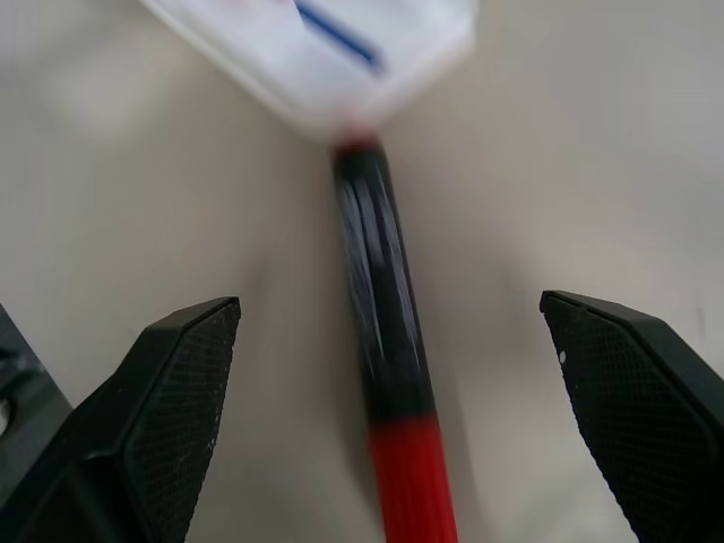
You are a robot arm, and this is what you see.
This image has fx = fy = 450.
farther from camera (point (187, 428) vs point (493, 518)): Point (493, 518).
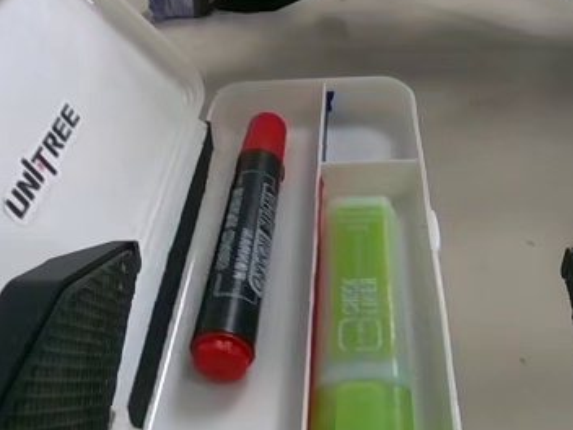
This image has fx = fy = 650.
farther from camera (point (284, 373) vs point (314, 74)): Point (314, 74).
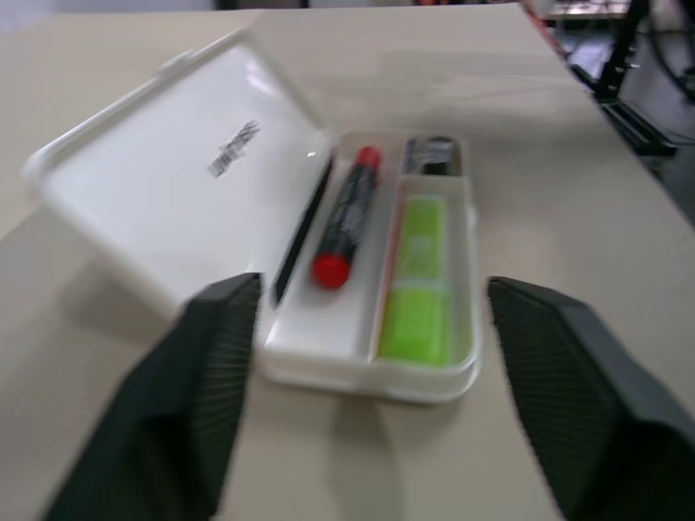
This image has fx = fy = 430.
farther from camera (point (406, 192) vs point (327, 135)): Point (327, 135).
